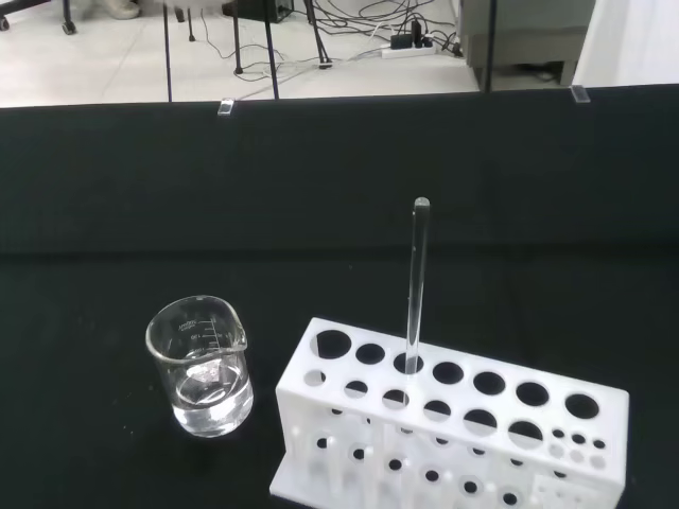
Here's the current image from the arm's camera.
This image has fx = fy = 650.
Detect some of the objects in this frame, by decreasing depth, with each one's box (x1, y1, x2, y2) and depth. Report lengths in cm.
1. white power strip: [382, 47, 436, 59], 274.5 cm
2. glass beaker: [145, 296, 254, 437], 53.8 cm
3. white test tube rack: [271, 318, 629, 509], 41.6 cm

